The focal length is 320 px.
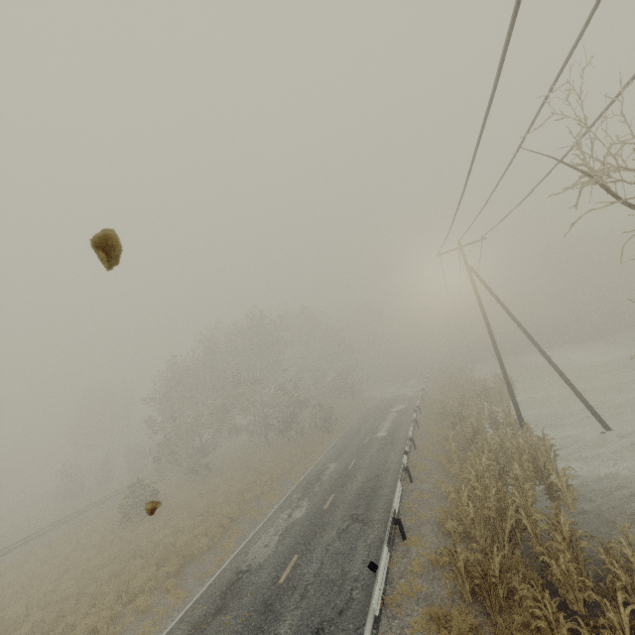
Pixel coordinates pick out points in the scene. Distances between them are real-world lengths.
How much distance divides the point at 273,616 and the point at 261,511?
9.47m

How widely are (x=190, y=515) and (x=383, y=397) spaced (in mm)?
31219

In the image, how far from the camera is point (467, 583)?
28.9ft

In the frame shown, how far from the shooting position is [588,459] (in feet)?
48.4

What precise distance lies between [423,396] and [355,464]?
823 inches

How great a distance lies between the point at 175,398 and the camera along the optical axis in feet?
97.2

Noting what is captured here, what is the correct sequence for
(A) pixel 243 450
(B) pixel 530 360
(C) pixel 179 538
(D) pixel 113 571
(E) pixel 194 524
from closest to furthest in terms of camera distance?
(D) pixel 113 571
(C) pixel 179 538
(E) pixel 194 524
(A) pixel 243 450
(B) pixel 530 360

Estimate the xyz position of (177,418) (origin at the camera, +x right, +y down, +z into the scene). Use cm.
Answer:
(-1278, 917, 2891)

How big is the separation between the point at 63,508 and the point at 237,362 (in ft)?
81.2

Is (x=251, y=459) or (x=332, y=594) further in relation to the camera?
(x=251, y=459)

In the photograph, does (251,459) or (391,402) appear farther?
(391,402)

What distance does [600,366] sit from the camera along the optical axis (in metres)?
31.0

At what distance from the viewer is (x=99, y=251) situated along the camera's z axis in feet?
1.68

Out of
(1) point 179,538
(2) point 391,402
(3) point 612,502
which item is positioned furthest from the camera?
(2) point 391,402

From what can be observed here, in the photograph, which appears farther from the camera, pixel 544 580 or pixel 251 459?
pixel 251 459

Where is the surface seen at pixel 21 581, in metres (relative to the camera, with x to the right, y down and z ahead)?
(-16.99, 15.17, 18.22)

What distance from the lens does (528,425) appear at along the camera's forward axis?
18.5 meters
